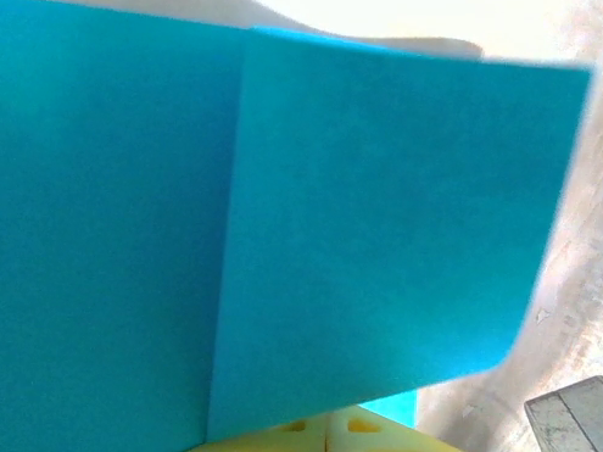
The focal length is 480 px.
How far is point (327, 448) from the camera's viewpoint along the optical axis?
0.232 ft

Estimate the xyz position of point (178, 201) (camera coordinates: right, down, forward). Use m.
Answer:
(-0.016, -0.003, 0.064)

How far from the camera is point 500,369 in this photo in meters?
0.17

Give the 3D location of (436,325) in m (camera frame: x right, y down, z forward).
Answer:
(0.027, 0.020, 0.094)

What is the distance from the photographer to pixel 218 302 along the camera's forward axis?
0.237 ft

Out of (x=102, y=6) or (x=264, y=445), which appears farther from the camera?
(x=264, y=445)

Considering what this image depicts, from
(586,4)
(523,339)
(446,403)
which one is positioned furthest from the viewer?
(523,339)

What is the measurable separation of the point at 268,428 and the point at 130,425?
0.071 ft

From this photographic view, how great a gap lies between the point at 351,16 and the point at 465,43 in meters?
0.03

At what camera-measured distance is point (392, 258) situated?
0.09 meters

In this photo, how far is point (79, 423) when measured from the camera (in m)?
0.06

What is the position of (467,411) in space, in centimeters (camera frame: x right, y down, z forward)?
(5.6, 6.2, 15.6)

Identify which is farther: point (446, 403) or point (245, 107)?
point (446, 403)

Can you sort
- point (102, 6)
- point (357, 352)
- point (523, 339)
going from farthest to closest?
point (523, 339)
point (357, 352)
point (102, 6)

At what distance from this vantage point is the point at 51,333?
0.195ft

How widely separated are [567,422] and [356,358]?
0.217ft

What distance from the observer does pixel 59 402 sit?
0.203ft

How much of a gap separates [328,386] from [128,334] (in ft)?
0.13

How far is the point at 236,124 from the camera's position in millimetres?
65

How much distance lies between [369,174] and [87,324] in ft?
0.16

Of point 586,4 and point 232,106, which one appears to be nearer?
point 232,106

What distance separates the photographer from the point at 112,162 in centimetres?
5.8
